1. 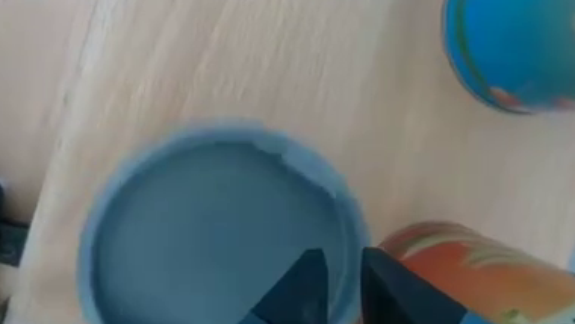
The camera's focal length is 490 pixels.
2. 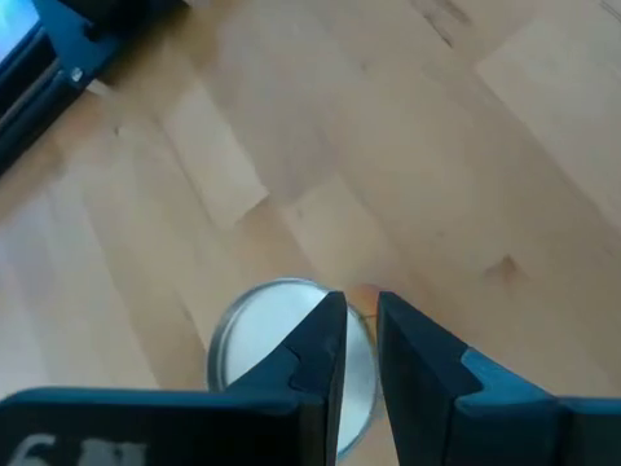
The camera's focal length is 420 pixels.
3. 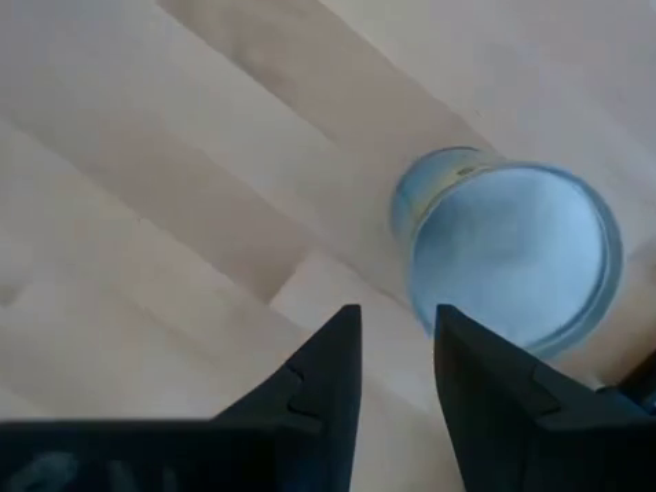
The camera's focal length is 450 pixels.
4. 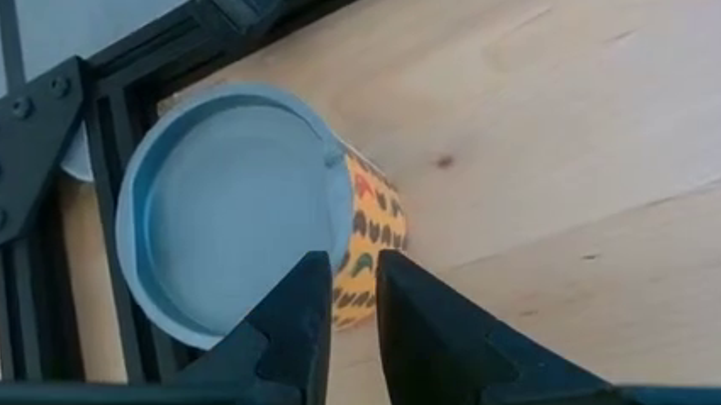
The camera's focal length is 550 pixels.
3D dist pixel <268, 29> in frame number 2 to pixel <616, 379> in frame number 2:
0.294 m.
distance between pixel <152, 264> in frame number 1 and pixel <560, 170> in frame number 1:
0.156 m.
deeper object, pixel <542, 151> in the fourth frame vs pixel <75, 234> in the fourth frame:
Pixel <75, 234> in the fourth frame.
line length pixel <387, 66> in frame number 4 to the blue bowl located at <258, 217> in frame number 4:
0.083 m.
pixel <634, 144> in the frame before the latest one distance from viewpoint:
0.205 m.
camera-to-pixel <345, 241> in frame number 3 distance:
0.235 m.
